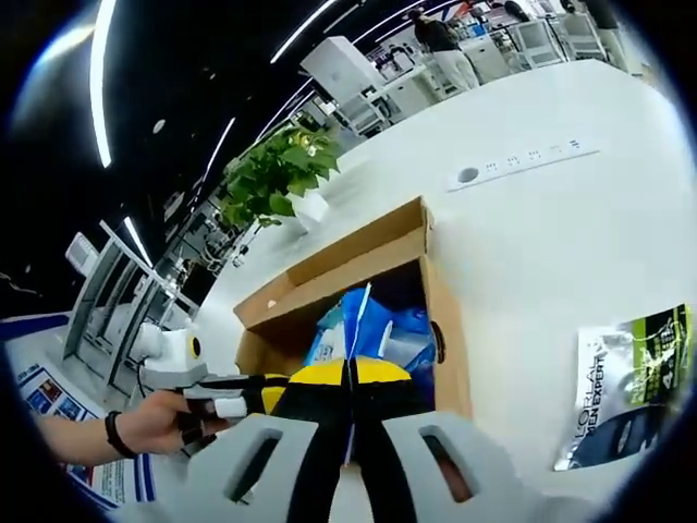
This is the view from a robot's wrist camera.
What's the camera depth reading for the surface at (307, 108) (meters)? Just the number.
5.097

what is distance between the surface at (191, 185) and the surface at (224, 292)
Measure in meters. Just the number.
5.577

camera distance: the surface at (191, 185) less than the surface at (224, 292)?
no

which one is more distant the surface at (383, 387) or the surface at (494, 196)
surface at (494, 196)

Find the distance between the surface at (310, 191) and the camera. Measure in meters. Just the number.
0.644

